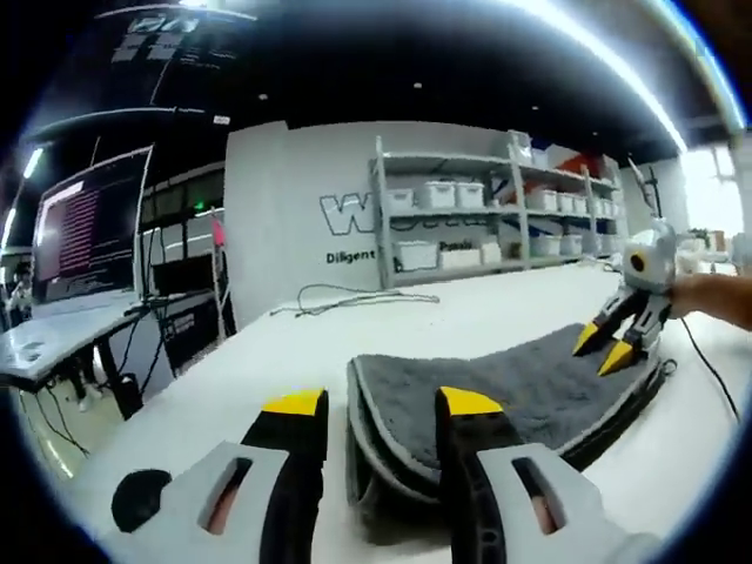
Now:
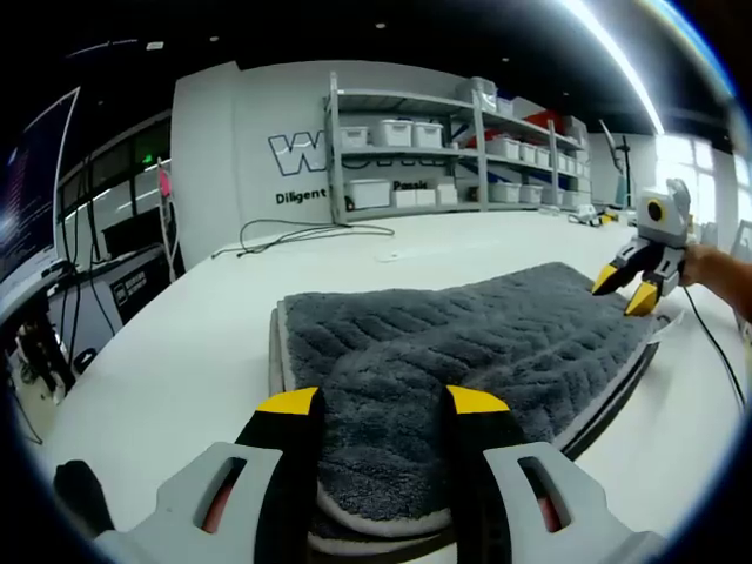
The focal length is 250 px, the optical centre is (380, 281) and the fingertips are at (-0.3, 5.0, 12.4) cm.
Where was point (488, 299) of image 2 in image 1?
[509, 362]
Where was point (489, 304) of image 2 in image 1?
[509, 366]
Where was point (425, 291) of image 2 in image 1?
[464, 359]
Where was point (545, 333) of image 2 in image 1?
[551, 388]
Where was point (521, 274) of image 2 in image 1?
[545, 338]
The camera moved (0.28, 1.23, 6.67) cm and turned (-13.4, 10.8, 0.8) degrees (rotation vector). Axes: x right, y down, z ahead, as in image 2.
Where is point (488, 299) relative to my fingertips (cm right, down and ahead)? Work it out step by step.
In image 1: (509, 362)
Lens distortion: too large to triangulate
Depth ≈ 18.6 cm
Right of the camera ≈ 8.6 cm
Down from the camera ≈ 1.4 cm
Offset = (right, down, depth) - fingertips = (8.6, 1.4, 18.6) - (-0.3, 5.0, 12.4) = (8.9, -3.6, 6.2) cm
If I closed now, would that point be between the fingertips? no
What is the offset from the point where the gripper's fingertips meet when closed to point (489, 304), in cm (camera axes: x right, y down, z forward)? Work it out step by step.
In image 1: (509, 366)
Lens distortion: too large to triangulate
Depth ≈ 17.8 cm
Right of the camera ≈ 8.3 cm
Down from the camera ≈ 1.8 cm
Offset = (right, down, depth) - fingertips = (8.3, 1.8, 17.8) - (-0.3, 5.0, 12.4) = (8.6, -3.2, 5.4) cm
If I closed now, would that point be between the fingertips? no
